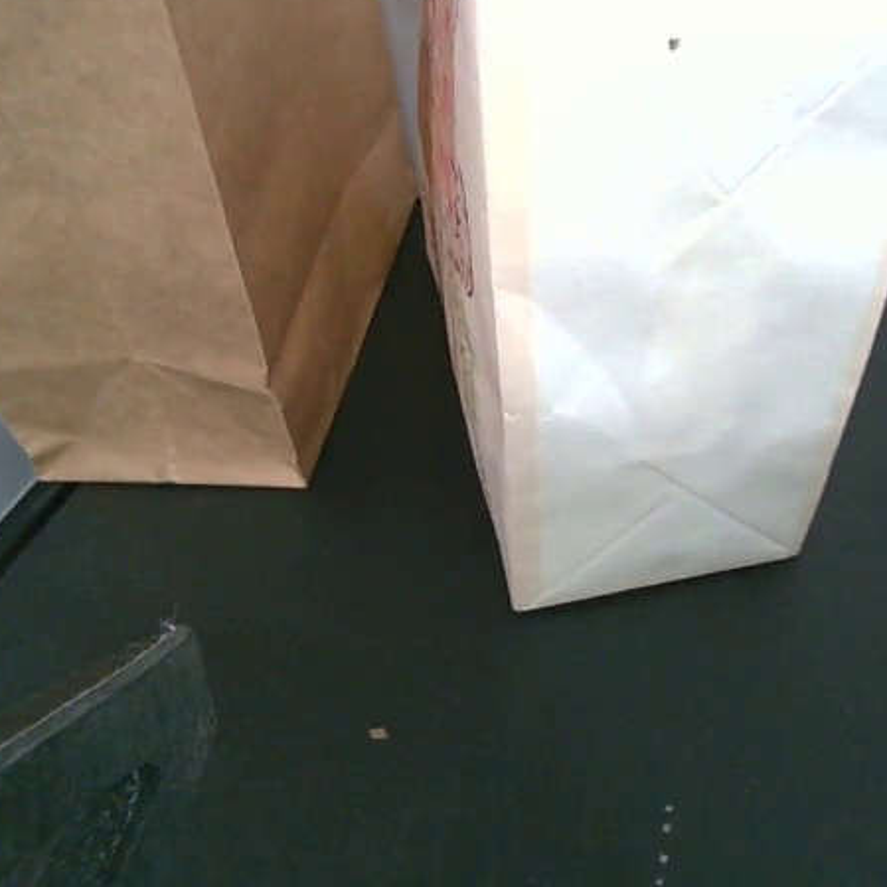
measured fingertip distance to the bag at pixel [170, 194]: 21.2 centimetres.
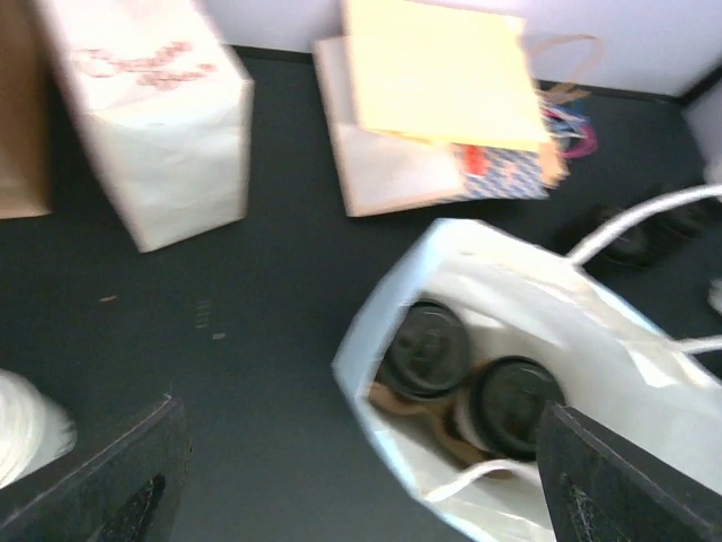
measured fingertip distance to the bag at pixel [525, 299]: 27.9 centimetres.
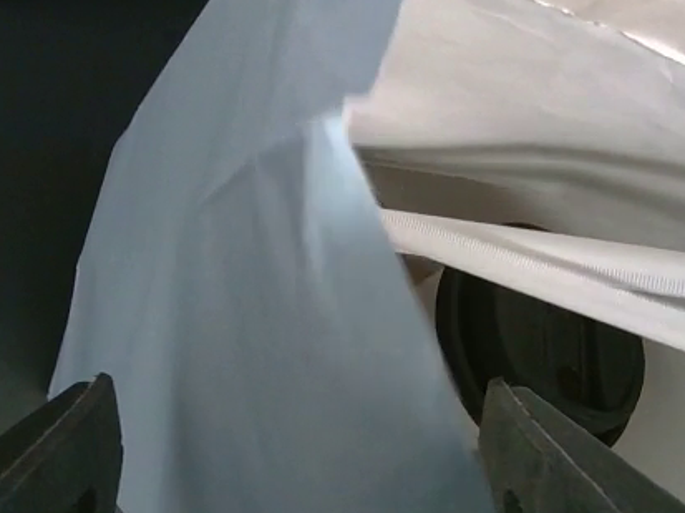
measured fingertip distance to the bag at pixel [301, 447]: 1.6 centimetres.
